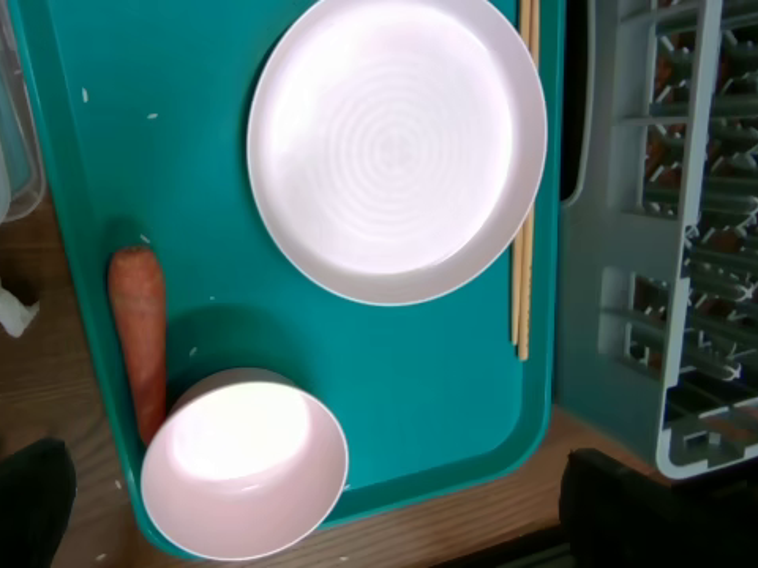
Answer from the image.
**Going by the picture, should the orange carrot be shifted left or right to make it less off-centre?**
right

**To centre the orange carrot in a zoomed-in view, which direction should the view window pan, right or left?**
left

